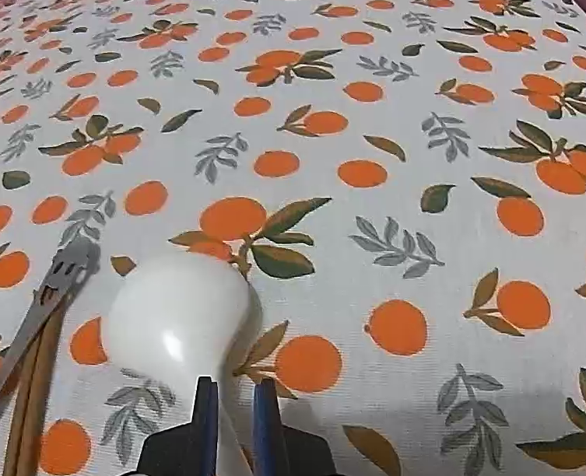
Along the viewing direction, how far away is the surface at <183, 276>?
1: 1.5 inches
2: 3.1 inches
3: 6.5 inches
3
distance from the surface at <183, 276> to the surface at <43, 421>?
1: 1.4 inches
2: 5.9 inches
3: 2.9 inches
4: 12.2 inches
3
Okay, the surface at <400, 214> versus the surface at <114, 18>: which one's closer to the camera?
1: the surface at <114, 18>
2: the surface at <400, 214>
2
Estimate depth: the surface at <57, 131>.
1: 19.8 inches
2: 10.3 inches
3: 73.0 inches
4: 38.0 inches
2
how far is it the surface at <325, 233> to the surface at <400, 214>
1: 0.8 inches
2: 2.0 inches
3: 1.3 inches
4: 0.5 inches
3
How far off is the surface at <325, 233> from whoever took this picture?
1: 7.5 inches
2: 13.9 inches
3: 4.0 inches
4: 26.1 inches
1
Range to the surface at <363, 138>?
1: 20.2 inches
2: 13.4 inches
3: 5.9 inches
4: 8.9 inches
4
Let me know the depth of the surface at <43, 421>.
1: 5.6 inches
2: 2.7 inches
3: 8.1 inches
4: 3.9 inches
1
